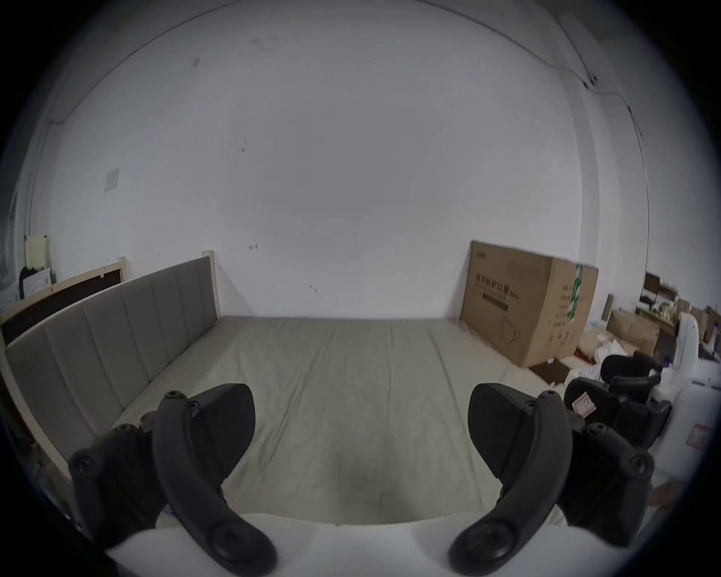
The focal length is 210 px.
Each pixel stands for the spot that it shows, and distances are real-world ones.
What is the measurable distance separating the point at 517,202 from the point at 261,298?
173.4 centimetres

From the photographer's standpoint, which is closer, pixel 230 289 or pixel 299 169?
pixel 299 169

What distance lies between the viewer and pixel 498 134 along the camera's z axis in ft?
3.143

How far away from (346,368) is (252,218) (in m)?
0.879

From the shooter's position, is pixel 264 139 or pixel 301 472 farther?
pixel 264 139

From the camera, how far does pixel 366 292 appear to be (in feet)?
3.885

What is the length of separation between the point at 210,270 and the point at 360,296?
0.858 metres

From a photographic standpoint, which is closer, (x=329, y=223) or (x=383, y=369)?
(x=383, y=369)

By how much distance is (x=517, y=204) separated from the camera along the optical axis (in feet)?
3.652

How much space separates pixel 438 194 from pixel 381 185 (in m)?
0.331

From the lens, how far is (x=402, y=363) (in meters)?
0.798

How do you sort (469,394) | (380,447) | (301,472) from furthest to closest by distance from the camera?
1. (469,394)
2. (380,447)
3. (301,472)

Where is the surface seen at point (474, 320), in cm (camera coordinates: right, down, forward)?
(67.2, 18.2, 114.7)

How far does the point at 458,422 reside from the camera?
498 mm

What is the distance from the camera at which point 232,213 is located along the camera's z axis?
3.198ft

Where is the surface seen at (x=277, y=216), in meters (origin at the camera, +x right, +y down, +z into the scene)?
(-0.431, -0.379, 1.016)

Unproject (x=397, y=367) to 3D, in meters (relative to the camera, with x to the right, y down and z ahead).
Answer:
(0.139, 0.296, 0.770)

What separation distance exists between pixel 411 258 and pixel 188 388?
1190mm

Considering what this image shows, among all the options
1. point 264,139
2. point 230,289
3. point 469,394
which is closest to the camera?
point 469,394

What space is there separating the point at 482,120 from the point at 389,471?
5.723ft

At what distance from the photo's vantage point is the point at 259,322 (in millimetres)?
1061

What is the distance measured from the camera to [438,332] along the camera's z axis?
3.511ft

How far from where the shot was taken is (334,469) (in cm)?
36.5
